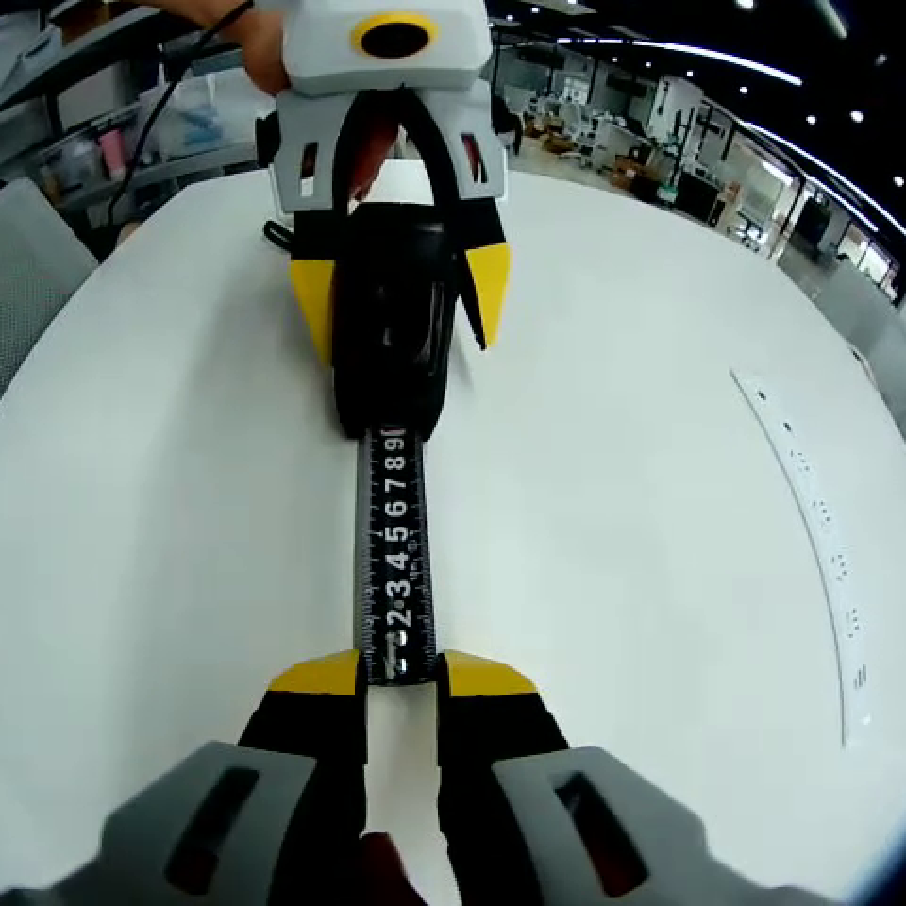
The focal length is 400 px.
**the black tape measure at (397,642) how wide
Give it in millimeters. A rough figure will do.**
23 mm

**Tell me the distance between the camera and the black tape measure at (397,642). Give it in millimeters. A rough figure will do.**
115 mm

